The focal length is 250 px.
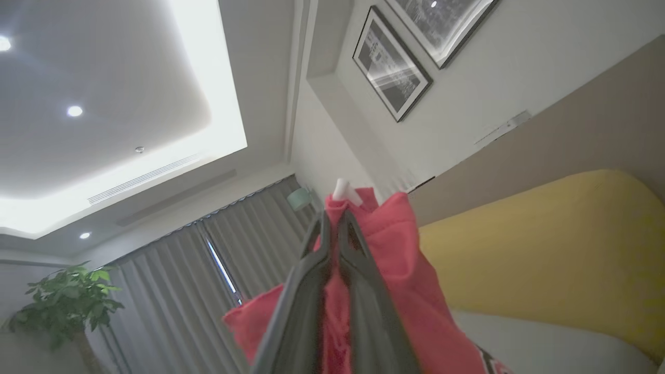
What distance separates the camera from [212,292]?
3197 millimetres

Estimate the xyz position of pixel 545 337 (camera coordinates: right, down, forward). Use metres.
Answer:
(0.595, 0.391, 0.683)

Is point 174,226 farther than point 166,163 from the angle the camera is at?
Yes

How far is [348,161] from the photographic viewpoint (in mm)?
2143

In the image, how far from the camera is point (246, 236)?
347.6 cm

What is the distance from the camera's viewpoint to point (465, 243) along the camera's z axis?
3.237ft

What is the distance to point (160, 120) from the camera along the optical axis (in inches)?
83.05

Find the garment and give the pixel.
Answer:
(399, 259)

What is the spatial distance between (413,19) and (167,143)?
228.7 cm

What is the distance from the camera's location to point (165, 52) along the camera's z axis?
5.352 ft

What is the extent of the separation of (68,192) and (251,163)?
71.32 inches

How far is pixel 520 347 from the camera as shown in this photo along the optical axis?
0.692 metres

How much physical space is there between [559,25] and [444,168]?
2.923ft

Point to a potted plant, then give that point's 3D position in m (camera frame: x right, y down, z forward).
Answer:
(65, 304), at (-2.359, 0.940, 2.107)

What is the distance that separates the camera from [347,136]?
80.32 inches

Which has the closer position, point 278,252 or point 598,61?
point 598,61

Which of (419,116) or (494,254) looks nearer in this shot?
(494,254)

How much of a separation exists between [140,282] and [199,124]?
217.8 centimetres

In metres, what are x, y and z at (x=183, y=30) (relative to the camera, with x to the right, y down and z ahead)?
(-0.944, -1.062, 1.558)
